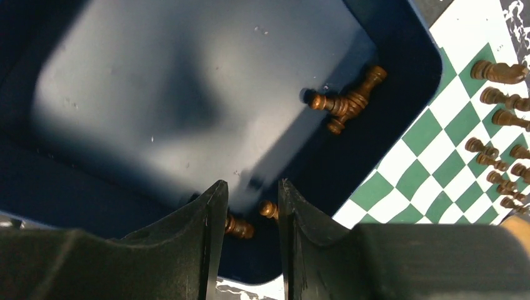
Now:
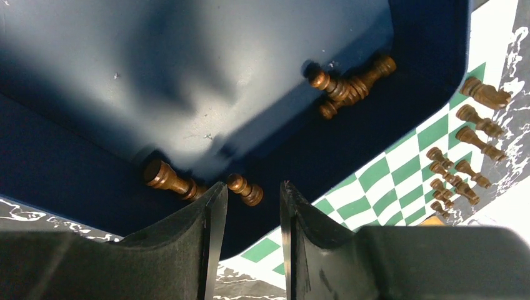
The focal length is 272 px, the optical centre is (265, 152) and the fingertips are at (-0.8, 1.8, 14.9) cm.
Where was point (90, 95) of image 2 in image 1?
[137, 159]
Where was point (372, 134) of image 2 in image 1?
[378, 135]
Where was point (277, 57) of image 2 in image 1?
[276, 93]
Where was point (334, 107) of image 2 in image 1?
[340, 122]
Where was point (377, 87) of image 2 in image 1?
[375, 94]
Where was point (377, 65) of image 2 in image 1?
[368, 76]
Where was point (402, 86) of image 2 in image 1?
[396, 87]
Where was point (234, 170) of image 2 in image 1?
[267, 199]
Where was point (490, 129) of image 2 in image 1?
[521, 104]
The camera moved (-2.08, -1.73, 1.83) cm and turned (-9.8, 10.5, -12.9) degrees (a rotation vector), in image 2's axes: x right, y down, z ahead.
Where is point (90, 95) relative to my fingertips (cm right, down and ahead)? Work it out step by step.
Match in image 1: (137, 159)
Lens distortion: small
Corrected for the turn = (137, 159) rotated by (9.8, -10.5, 12.9) degrees = (74, 71)
Parallax in y = 71 - 95 = -24 px
Pixels from centre = 71 - 152 = -81 px
Depth = (focal length * move down - pixels from centre * move ahead) / parallax = (272 * (-1.73) - (-81) * 1.83) / (-24) = (-470.56 - (-148.23)) / (-24) = -322.33 / (-24) = 13.4 cm
Right of the camera = (x - centre x) * depth / focal length = (90 - 265) * 13.4 / 272 = -8.6 cm
Down from the camera = (y - centre y) * depth / focal length = (95 - 152) * 13.4 / 272 = -2.8 cm
Offset = (right, down, depth) - fingertips = (-8.6, -2.8, 13.4) - (-0.8, 1.8, 14.9) = (-7.8, -4.6, -1.5) cm
Between the fingers? no
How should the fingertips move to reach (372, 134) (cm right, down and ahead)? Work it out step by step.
Match in image 1: (378, 135)
Lens distortion: small
Corrected for the turn = (378, 135) rotated by (9.8, -10.5, 12.9) degrees = (331, 109)
Parallax in x = 331 - 372 = -41 px
Pixels from centre = 331 - 265 = 66 px
Depth = (focal length * move right - pixels from centre * move ahead) / parallax = (272 * (-2.08) - 66 * 1.83) / (-41) = (-565.76 - 120.78) / (-41) = -686.54 / (-41) = 16.7 cm
Right of the camera = (x - centre x) * depth / focal length = (372 - 265) * 16.7 / 272 = 6.6 cm
Down from the camera = (y - centre y) * depth / focal length = (134 - 152) * 16.7 / 272 = -1.1 cm
Offset = (right, down, depth) - fingertips = (6.6, -1.1, 16.7) - (-0.8, 1.8, 14.9) = (7.4, -2.9, 1.8) cm
Between the fingers? no
